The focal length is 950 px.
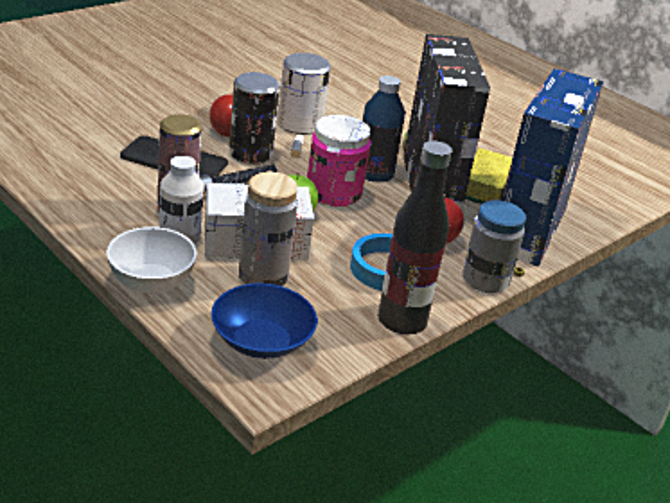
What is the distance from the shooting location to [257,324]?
1.089 meters

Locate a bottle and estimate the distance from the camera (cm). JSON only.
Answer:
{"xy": [182, 198], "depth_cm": 115.7}

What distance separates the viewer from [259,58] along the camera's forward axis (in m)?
1.706

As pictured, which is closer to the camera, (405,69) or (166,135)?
(166,135)

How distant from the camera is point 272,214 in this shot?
1078 millimetres

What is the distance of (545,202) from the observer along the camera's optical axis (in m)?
1.213

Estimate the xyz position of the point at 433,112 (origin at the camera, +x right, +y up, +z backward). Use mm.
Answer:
(131, 185, -1259)

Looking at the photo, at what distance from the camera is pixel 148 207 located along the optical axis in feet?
4.143

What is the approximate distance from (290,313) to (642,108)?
0.936 meters

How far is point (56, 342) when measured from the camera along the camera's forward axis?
195.9cm

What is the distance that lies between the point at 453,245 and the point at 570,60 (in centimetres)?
71.2

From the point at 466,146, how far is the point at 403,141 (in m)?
0.226

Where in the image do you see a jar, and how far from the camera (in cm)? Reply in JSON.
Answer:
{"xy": [268, 229], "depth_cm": 108.8}

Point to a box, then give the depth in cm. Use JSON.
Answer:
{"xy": [448, 110], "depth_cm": 123.8}

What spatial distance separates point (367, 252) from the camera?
4.053ft

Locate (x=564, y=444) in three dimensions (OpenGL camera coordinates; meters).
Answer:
(0.450, -0.377, -1.912)

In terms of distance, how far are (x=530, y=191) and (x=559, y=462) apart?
83.3 centimetres

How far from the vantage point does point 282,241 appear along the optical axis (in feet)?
3.628
